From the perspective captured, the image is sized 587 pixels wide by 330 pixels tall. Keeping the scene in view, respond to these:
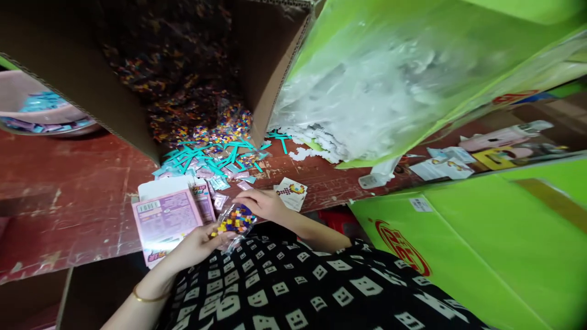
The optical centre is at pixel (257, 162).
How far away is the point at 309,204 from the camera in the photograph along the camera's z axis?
482 millimetres

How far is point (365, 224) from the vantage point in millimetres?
629

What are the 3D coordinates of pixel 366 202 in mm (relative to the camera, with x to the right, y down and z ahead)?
(446, 216, 587)

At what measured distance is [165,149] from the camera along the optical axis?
0.497 metres

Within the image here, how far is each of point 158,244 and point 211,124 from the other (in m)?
0.500

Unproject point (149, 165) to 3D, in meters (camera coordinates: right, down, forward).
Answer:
(-0.360, 0.013, 0.477)

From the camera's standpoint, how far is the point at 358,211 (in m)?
0.644

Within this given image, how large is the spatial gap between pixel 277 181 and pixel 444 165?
24.59 inches

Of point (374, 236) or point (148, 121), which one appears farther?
point (374, 236)

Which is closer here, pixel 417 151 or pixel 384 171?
pixel 384 171

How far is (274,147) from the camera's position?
589mm

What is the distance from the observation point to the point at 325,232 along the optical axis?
294 mm

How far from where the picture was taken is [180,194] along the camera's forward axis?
37.6 cm

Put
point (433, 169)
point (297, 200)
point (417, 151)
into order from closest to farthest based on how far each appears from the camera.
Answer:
1. point (297, 200)
2. point (433, 169)
3. point (417, 151)

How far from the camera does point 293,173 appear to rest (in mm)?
536

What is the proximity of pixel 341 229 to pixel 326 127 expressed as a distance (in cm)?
88.0

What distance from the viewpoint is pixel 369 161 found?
45.6cm

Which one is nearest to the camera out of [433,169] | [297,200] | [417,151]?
[297,200]

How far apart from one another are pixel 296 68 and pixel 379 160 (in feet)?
1.488

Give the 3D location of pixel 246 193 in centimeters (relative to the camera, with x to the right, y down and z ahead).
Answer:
(-2.1, 7.7, 26.8)

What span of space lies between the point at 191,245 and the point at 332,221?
106.9 centimetres

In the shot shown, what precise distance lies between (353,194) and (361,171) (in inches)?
5.61
